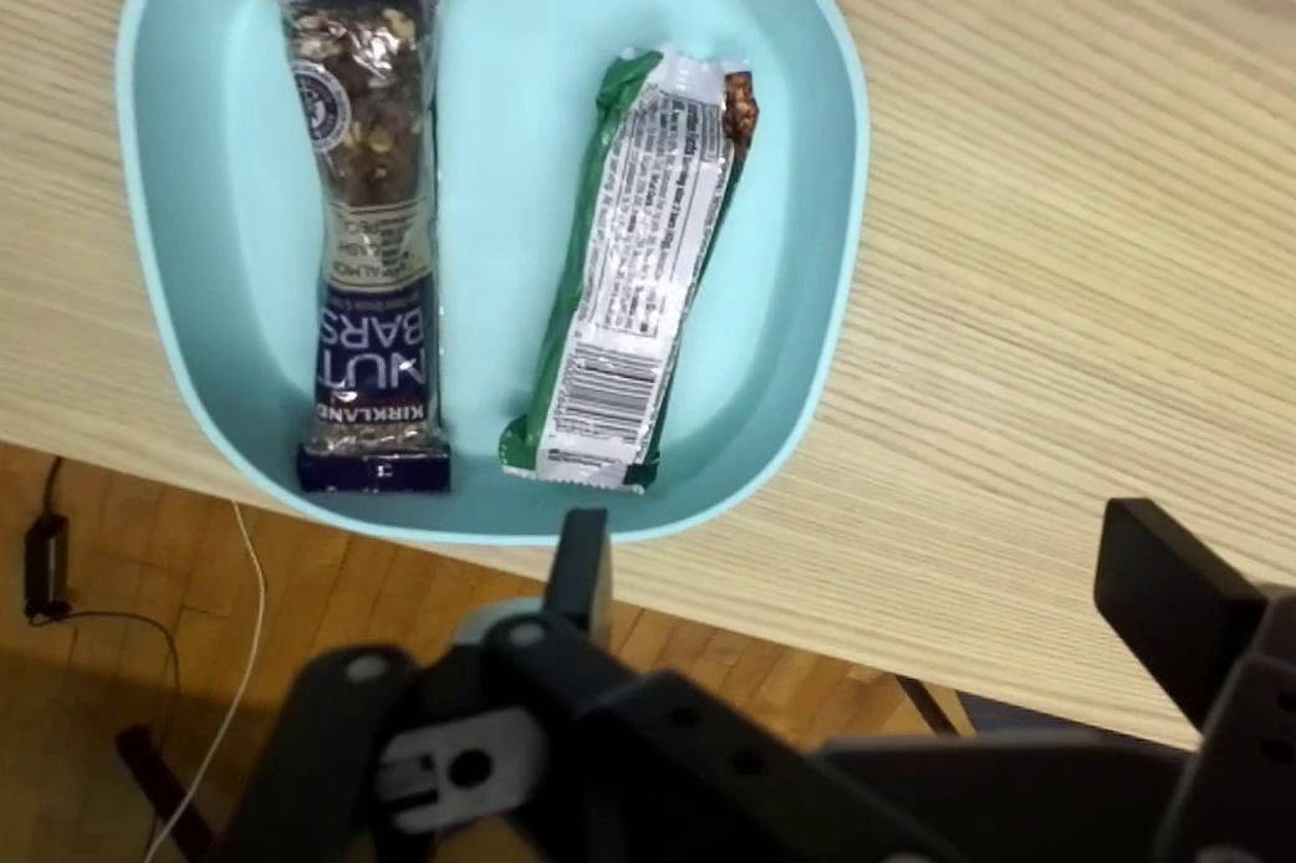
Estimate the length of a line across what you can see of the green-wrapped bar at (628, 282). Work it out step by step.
Actual span ≈ 13.5 cm
Edges: (571, 484), (692, 58)
Span in the image = sqrt((692 - 571)^2 + (484 - 58)^2) = 443 px
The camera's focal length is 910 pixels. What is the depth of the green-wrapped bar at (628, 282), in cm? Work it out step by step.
Depth = focal length * actual span / span in the image = 910 * 13.5 / 443 = 27.7 cm
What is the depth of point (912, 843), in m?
0.073
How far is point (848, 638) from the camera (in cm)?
37.0
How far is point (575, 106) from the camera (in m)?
0.251
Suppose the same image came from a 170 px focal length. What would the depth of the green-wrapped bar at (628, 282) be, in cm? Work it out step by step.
Depth = focal length * actual span / span in the image = 170 * 13.5 / 443 = 5.2 cm
